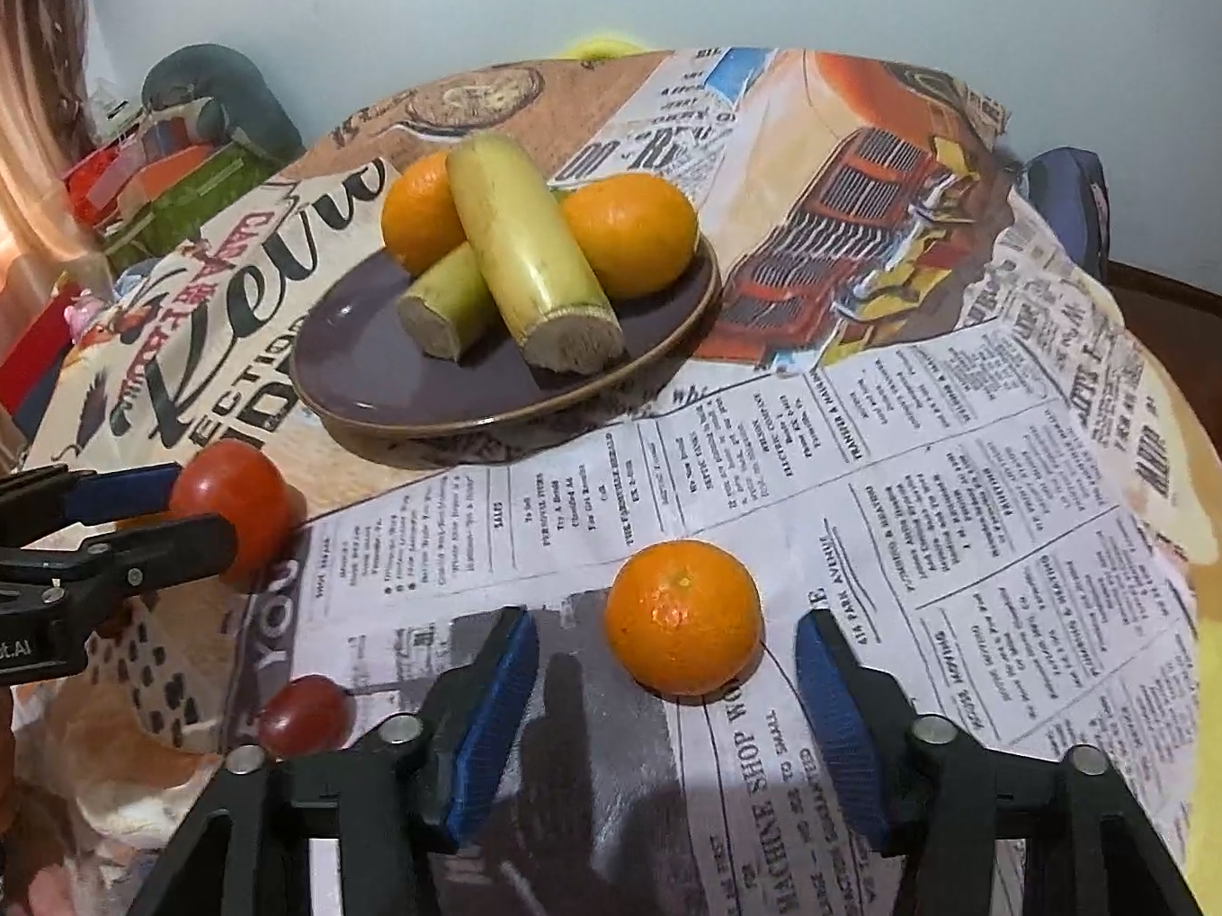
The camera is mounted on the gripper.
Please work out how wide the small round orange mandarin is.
Looks like 3.6 centimetres.
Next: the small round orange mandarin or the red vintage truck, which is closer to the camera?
The small round orange mandarin is in front.
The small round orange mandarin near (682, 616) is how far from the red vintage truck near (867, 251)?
About 19.9 centimetres.
